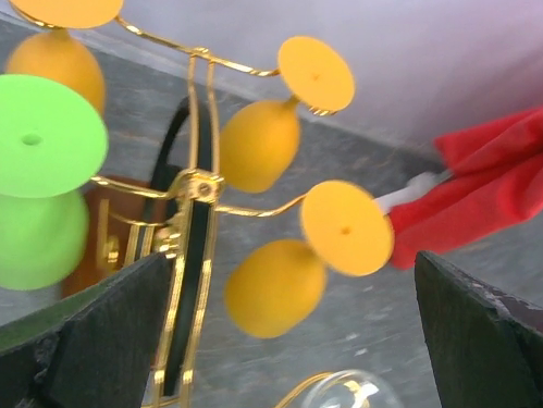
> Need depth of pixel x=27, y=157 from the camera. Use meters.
0.224 meters
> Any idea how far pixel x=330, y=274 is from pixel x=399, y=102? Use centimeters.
28.1 centimeters
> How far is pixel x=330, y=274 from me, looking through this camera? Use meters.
0.591 meters
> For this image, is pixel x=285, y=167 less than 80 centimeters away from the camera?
Yep
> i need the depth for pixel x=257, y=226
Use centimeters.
57.4 centimeters
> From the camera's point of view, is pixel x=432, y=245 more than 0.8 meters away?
Nope
